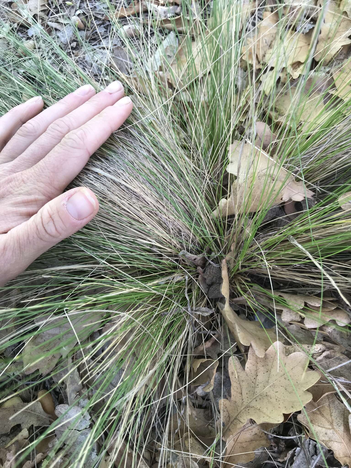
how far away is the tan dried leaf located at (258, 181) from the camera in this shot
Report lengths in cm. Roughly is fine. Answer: 23
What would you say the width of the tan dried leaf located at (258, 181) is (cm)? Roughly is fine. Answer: 4
